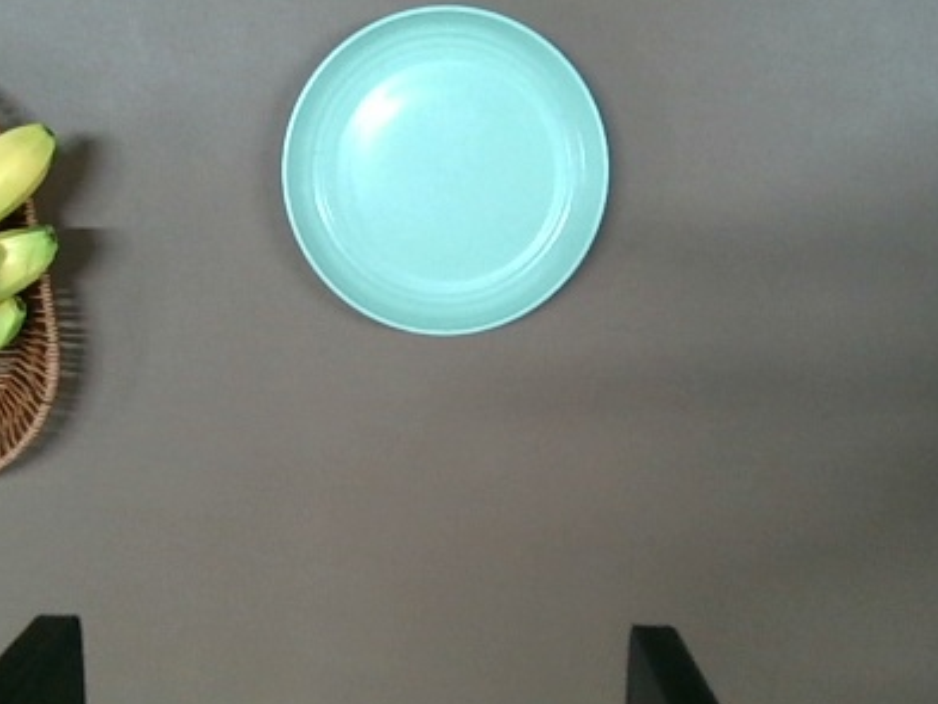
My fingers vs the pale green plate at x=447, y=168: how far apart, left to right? Right 1.2 inches
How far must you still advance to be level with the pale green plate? ~16.8 inches
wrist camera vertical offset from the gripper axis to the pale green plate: Up 4.9 inches
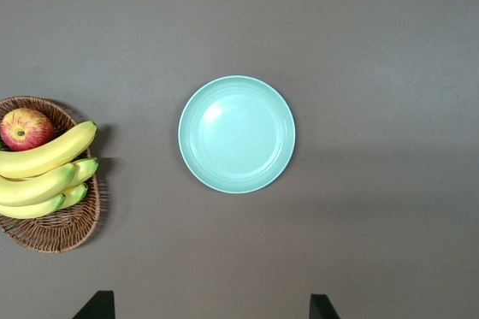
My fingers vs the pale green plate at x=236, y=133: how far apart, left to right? Right 0.6 inches
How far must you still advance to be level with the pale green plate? ~16.8 inches
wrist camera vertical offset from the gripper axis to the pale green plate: Up 4.7 inches
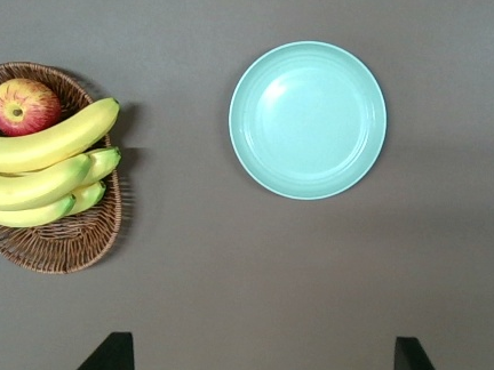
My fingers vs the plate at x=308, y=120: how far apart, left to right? Right 1.2 inches
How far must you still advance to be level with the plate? ~16.7 inches
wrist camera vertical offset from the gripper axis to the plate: Up 4.8 inches
